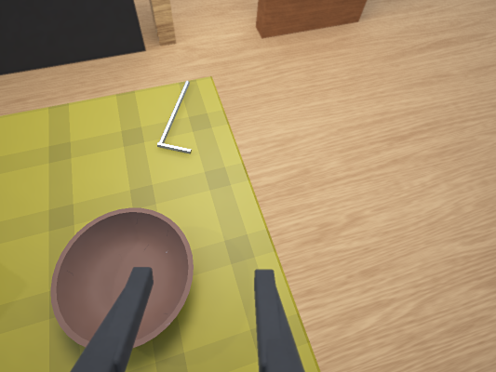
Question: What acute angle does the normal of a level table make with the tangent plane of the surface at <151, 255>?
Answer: 88 deg.

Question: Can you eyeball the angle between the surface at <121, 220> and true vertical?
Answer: 32 deg.

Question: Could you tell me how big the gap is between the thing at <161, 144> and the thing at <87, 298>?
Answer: 62 millimetres.

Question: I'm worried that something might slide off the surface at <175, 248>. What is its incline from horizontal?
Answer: 51 deg.

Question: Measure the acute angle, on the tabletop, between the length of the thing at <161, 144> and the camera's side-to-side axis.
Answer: 78 deg.

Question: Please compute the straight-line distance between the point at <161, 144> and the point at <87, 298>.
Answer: 118 millimetres.

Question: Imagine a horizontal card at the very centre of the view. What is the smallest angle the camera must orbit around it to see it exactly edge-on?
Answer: 62 deg.

